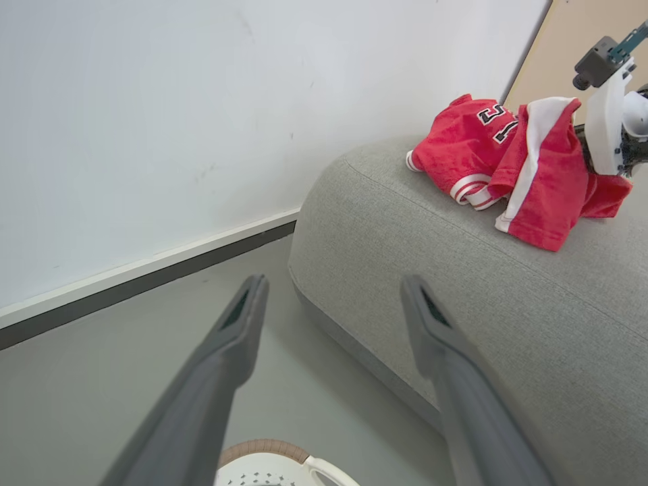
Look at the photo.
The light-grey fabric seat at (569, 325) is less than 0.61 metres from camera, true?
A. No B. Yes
B. Yes

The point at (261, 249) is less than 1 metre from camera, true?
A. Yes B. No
A. Yes

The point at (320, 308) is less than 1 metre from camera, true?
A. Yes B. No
A. Yes

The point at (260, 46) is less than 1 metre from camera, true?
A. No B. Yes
B. Yes

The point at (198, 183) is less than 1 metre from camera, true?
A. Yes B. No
A. Yes

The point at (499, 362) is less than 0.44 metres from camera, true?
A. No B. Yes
B. Yes

